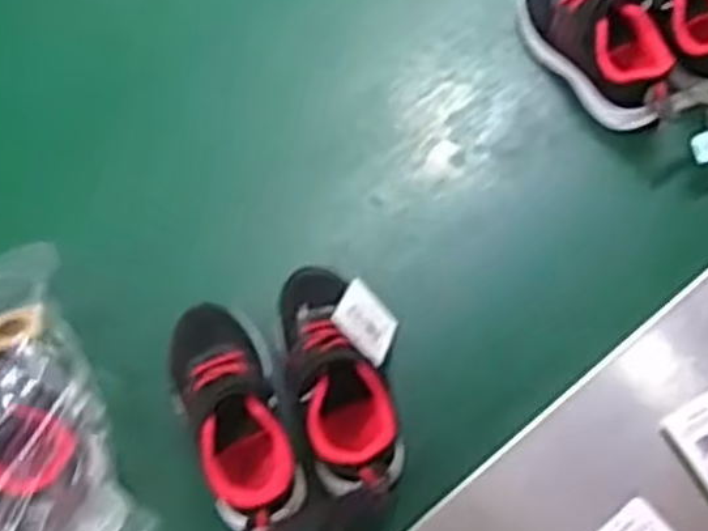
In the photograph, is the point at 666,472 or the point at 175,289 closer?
the point at 666,472

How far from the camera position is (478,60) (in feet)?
2.813

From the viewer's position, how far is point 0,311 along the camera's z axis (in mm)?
722

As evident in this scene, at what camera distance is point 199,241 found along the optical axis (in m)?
0.810

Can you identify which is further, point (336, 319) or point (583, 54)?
point (583, 54)

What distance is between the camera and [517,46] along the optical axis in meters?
0.864

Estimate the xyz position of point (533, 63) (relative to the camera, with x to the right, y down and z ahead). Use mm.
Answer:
(159, -178, 854)

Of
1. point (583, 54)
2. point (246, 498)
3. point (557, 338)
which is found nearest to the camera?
point (246, 498)

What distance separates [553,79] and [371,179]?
18.6 cm

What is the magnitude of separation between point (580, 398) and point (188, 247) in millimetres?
338

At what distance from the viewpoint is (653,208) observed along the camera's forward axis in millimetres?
787

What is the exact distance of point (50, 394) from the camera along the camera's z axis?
2.221 ft

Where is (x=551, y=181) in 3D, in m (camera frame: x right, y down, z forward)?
(0.166, -0.071, 0.811)

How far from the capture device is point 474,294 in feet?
2.525

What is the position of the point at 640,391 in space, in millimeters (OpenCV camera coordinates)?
(206, 91, 695)

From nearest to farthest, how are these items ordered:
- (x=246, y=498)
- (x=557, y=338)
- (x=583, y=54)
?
(x=246, y=498) < (x=557, y=338) < (x=583, y=54)

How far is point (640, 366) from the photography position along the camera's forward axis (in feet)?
2.309

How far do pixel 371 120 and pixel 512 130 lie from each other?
0.121 metres

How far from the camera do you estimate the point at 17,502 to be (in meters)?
0.627

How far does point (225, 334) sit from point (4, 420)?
6.61 inches

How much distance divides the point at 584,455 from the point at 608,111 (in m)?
0.295

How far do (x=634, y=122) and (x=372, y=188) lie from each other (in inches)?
8.81

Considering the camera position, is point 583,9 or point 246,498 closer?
point 246,498
